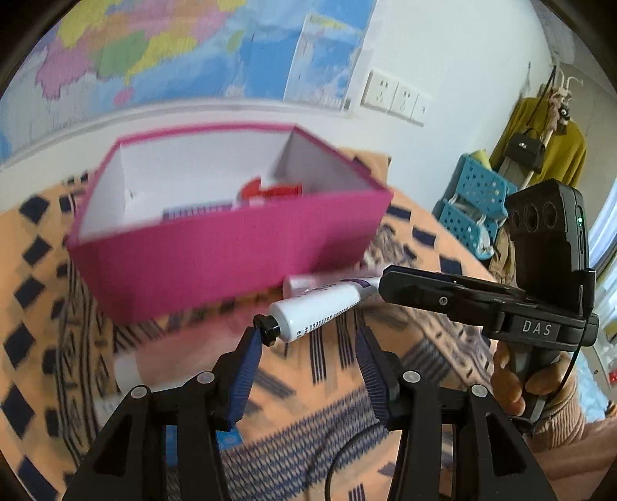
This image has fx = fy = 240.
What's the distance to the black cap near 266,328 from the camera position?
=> 11.2 cm
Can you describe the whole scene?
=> A pink box with a white interior sits on a patterned cloth, with a white tube and pinkish tubes near it. A colourful map hangs on the white wall behind, and blue baskets and a mustard-yellow garment are off to the right. Black gripper parts fill the foreground, and a person's hand is visible at the right.
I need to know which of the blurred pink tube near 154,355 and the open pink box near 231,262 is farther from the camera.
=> the open pink box
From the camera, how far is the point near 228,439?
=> 12.2 cm
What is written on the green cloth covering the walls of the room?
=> The walls aren't covered in green cloth; they are white, with a map on one.
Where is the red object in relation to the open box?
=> The red object is inside the open box.
